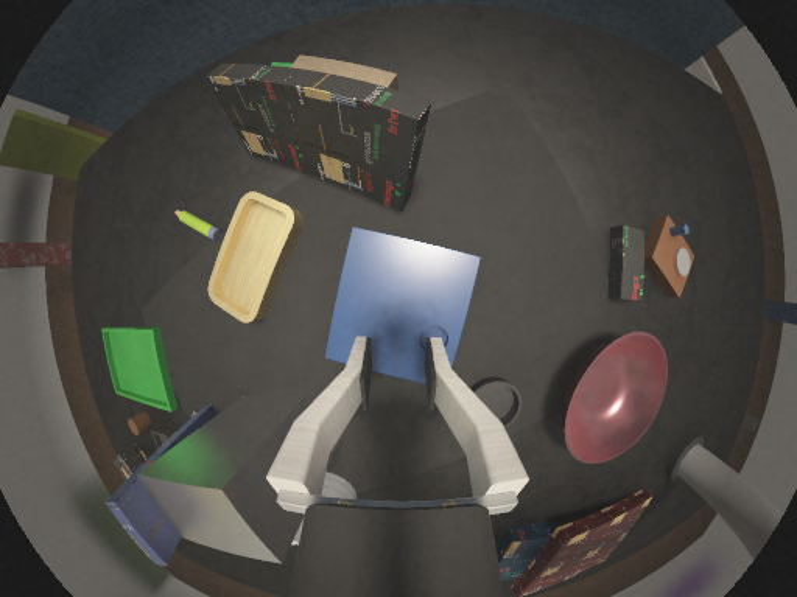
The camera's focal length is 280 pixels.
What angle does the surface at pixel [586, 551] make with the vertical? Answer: 81°
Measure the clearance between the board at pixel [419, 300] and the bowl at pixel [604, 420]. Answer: 10.9 cm
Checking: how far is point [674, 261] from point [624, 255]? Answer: 8.9 cm
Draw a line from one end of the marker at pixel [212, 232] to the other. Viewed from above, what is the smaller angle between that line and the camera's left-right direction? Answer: 26°
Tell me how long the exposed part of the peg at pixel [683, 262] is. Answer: 0.7 cm
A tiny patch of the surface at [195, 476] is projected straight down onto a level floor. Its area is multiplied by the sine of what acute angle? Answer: 0°
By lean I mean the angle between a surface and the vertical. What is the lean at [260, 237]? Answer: 90°
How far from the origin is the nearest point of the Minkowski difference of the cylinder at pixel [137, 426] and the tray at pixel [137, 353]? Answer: 2.6 cm
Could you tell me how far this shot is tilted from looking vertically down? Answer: 6°
